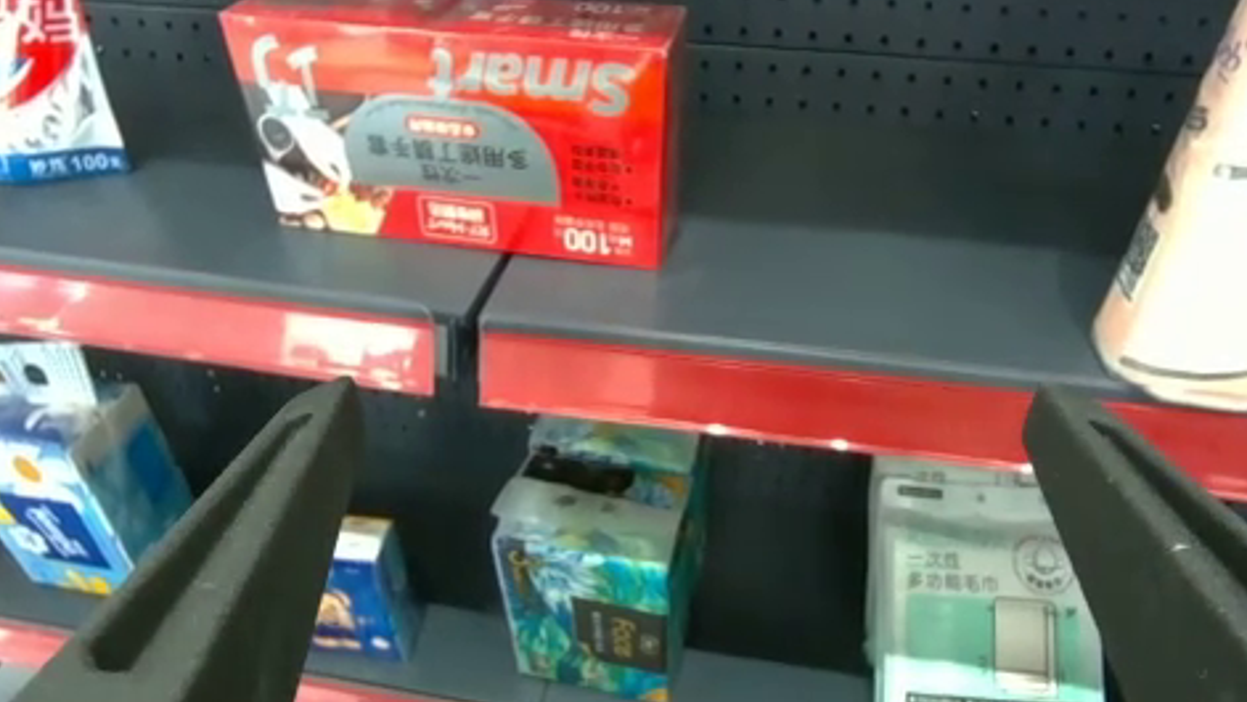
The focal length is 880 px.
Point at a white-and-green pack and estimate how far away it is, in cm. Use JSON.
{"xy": [986, 637], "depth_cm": 68.6}
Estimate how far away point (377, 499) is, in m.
0.86
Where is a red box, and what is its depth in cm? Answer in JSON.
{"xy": [461, 112], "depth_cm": 44.6}
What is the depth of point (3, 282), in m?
0.48
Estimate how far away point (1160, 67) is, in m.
0.56
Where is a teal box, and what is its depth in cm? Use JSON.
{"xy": [67, 475], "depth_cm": 65.7}
